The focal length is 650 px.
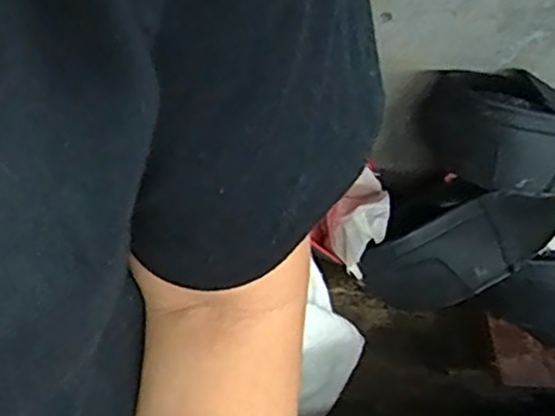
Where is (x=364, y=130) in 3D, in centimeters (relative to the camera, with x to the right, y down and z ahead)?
(3.3, -3.0, 27.0)

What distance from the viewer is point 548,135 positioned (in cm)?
66.9

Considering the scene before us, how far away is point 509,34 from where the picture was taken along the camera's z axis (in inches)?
28.06

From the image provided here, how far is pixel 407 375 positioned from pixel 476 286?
163 mm

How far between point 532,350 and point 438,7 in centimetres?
35.2

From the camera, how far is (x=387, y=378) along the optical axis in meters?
0.758

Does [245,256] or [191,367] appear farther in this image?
[191,367]

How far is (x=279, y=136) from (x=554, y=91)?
0.594 meters

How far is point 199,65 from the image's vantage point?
0.172 m

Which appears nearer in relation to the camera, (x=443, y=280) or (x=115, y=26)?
(x=115, y=26)

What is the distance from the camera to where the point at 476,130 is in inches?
26.69

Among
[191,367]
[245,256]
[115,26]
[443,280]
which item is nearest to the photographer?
[115,26]

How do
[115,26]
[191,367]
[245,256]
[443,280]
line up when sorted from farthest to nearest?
[443,280] → [191,367] → [245,256] → [115,26]

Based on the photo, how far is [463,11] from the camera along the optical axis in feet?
2.234

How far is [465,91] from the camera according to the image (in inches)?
26.94

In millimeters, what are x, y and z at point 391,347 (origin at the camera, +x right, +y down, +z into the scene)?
(128, 165, 779)

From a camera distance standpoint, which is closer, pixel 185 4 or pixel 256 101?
pixel 185 4

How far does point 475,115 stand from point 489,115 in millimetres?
13

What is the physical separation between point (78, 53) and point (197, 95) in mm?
45

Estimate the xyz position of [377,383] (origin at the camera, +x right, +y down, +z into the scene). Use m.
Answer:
(0.110, 0.201, 0.752)

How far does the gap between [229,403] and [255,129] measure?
129 mm

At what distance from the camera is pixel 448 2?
2.202ft

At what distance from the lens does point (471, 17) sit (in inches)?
27.12
